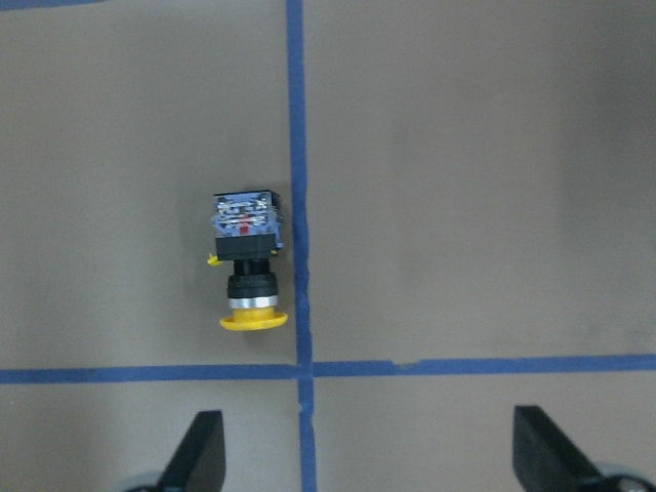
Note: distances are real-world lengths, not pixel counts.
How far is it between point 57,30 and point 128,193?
0.11 m

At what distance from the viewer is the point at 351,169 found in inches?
11.32

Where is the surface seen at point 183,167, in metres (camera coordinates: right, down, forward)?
(-0.091, -0.050, 0.297)

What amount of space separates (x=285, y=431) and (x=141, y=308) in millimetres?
120

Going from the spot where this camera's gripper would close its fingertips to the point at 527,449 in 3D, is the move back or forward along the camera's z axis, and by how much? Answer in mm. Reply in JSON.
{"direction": "back", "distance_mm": 26}

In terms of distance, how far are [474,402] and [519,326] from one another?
54 mm

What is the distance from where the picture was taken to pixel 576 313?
0.921 ft

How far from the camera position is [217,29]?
0.950 feet

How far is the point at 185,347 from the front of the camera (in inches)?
11.94

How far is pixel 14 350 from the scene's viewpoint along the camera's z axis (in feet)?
1.03

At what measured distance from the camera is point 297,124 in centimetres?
28.9

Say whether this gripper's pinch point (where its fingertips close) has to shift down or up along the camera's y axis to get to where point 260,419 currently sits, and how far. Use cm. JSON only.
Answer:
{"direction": "down", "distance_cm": 5.1}

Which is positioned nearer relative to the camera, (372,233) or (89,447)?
(372,233)

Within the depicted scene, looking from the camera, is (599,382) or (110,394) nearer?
(599,382)

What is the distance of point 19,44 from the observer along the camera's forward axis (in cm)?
30.1

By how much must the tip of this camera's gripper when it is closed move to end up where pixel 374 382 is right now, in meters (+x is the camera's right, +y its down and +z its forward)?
(0.016, 0.026, 0.133)

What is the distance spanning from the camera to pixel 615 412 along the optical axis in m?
0.28

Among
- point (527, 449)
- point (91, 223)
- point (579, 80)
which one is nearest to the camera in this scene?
point (527, 449)

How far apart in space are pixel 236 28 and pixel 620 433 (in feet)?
1.10

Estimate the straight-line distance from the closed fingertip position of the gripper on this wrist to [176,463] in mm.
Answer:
67

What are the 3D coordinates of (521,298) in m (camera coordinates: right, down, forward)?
(0.114, 0.030, 0.283)

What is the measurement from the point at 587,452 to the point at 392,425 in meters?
0.12

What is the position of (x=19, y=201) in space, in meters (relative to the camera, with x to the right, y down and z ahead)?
(-0.200, -0.030, 0.307)

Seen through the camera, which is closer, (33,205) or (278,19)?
(278,19)

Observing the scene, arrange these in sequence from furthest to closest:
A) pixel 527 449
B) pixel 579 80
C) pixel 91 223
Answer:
pixel 91 223 > pixel 579 80 > pixel 527 449

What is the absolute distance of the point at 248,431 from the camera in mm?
303

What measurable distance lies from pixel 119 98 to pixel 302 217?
0.451 ft
